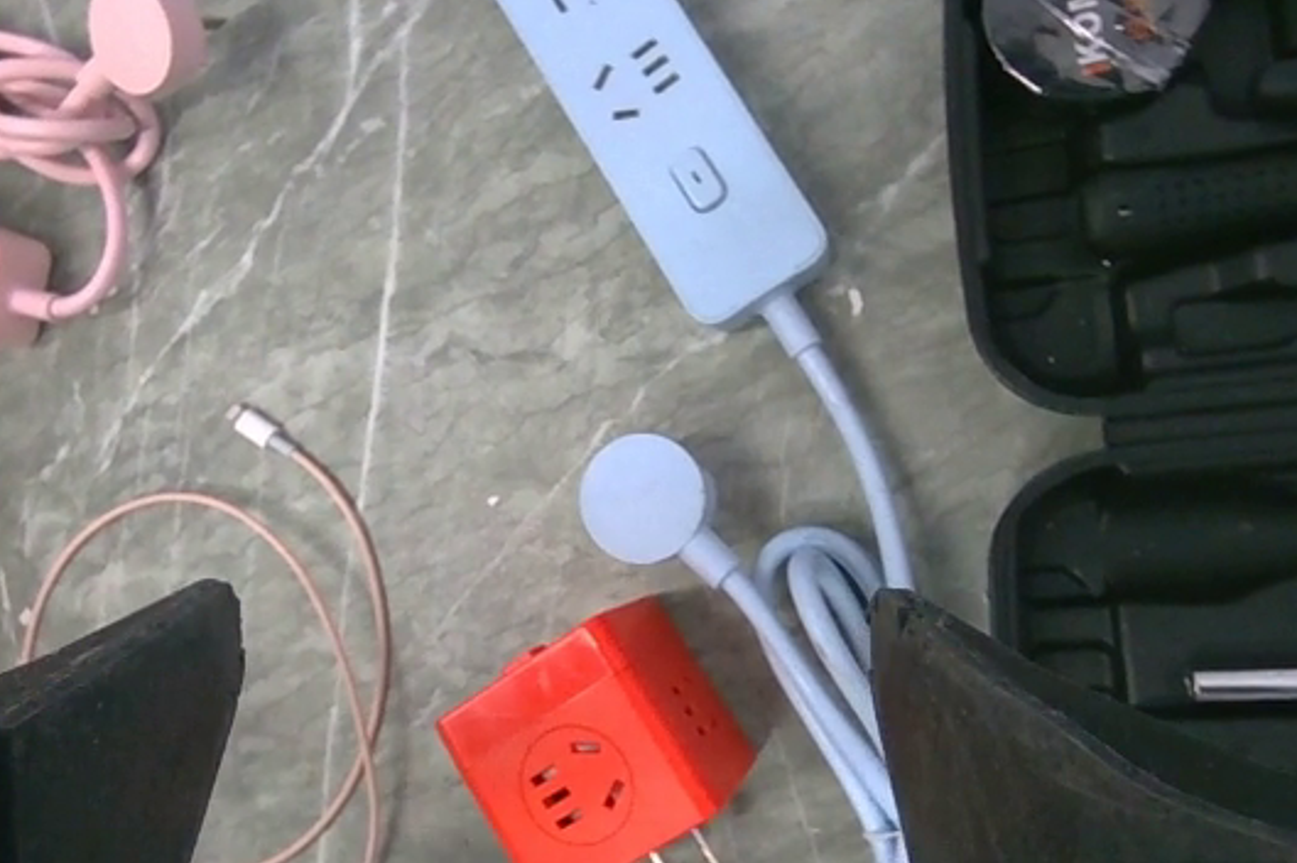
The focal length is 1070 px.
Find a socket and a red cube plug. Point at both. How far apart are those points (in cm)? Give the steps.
Socket: pixel (726, 219), depth ≈ 29.9 cm
Red cube plug: pixel (597, 744), depth ≈ 27.5 cm
Gap in the image plane ≈ 14.6 cm
Depth gap = 29.9 − 27.5 = 2.4 cm
Total distance = √(gap in the image plane² + depth gap²) = √(14.6² + 2.4²) = 14.8 cm
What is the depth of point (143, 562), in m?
0.394
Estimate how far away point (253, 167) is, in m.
0.381
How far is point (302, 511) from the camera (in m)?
0.372
